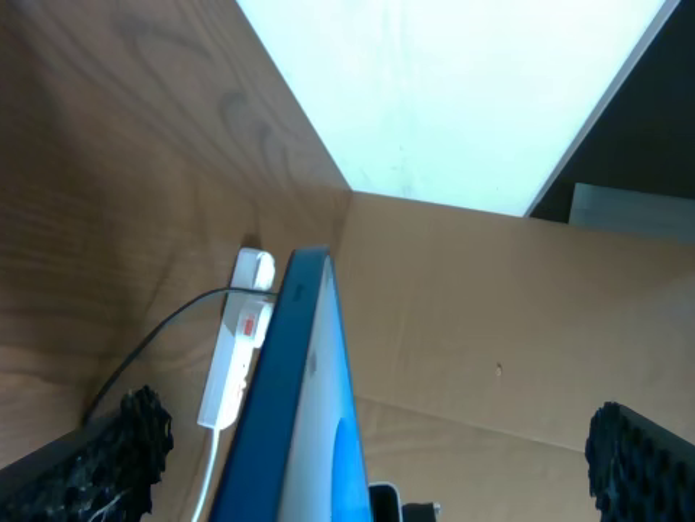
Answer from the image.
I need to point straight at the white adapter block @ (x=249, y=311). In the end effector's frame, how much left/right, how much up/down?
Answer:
left: 5.7 inches, then down: 8.0 inches
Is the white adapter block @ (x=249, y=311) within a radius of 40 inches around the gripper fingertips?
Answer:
yes
